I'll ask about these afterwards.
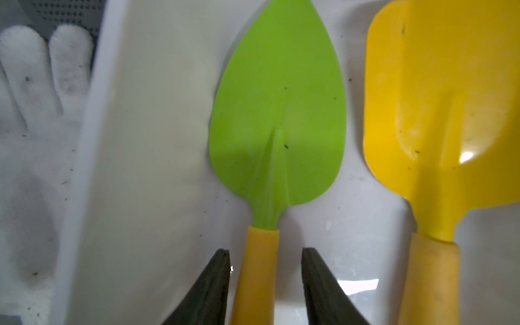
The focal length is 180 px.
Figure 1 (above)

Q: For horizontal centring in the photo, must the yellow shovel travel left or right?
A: left
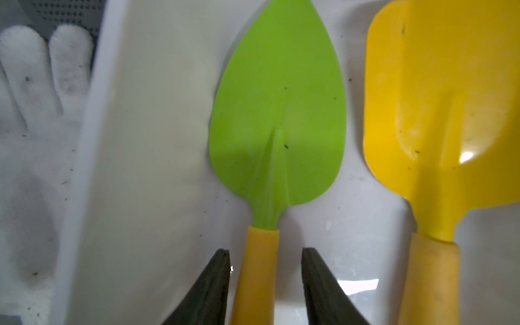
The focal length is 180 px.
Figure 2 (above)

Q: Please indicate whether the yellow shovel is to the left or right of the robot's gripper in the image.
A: right
